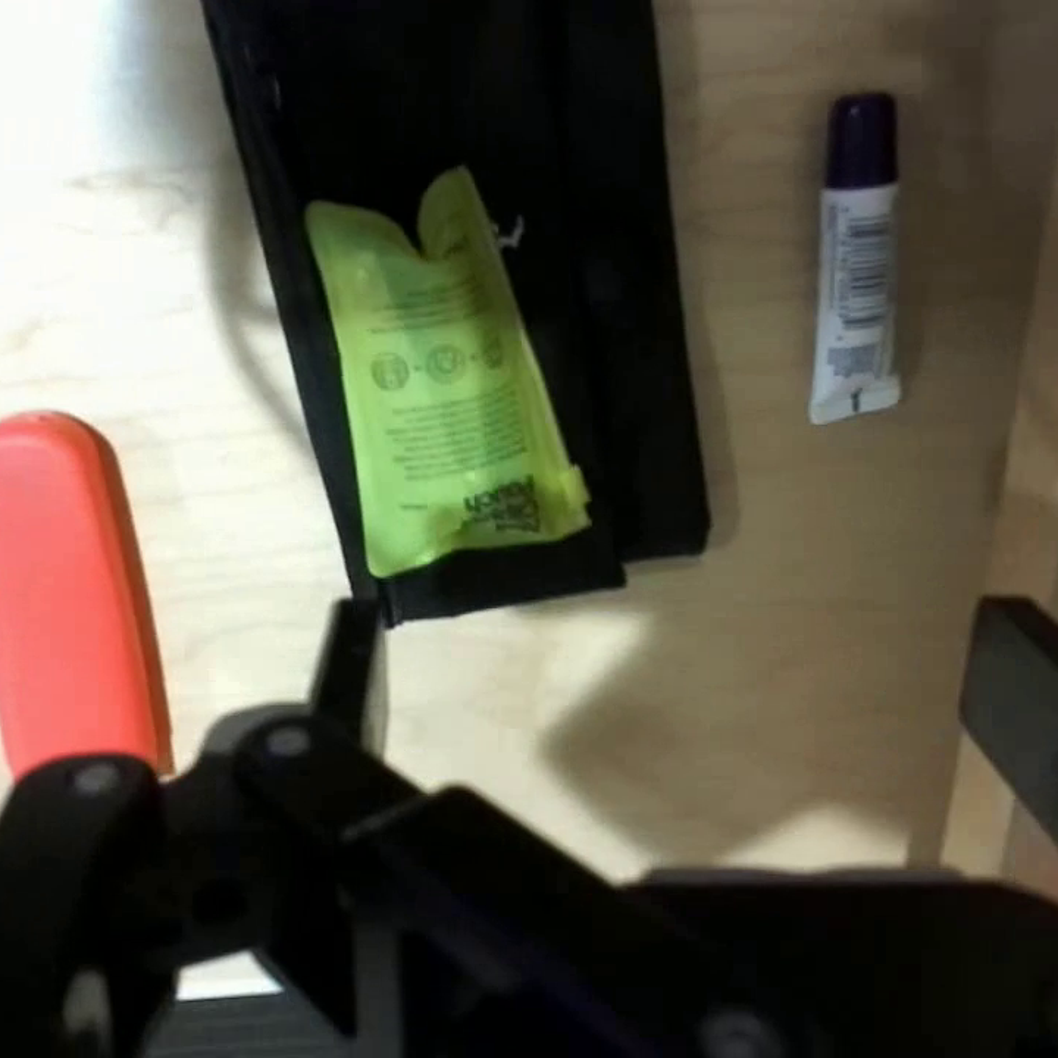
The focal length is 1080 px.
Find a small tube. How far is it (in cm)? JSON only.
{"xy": [858, 278], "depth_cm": 27.5}
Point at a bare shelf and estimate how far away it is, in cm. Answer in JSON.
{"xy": [783, 588], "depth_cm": 32.5}
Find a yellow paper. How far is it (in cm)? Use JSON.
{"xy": [453, 403], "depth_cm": 26.6}
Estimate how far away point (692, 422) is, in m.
0.30
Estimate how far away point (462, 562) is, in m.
0.29
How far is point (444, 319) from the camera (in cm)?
25.9
